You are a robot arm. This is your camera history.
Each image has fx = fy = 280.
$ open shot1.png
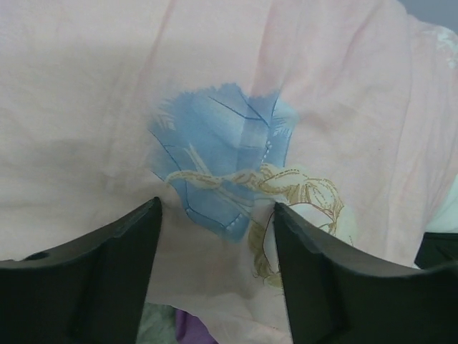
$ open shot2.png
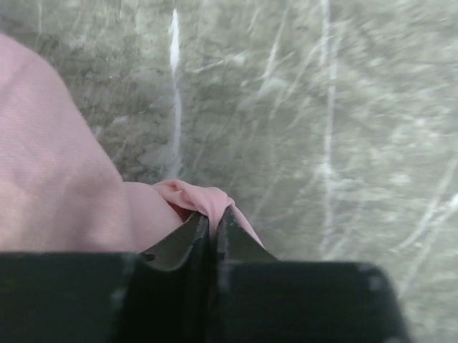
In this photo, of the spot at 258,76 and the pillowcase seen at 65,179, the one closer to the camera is the pillowcase seen at 65,179.
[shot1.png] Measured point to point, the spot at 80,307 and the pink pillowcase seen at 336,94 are 149 millimetres apart.
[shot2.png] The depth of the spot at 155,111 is 165 millimetres.
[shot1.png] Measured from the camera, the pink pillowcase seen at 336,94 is 153 millimetres away.
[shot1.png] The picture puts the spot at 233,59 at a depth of 142 millimetres.
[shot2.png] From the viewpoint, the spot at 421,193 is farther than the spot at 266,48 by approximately 70 millimetres.
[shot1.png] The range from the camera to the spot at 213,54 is 140 millimetres.
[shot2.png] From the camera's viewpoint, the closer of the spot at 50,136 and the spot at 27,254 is the spot at 27,254.
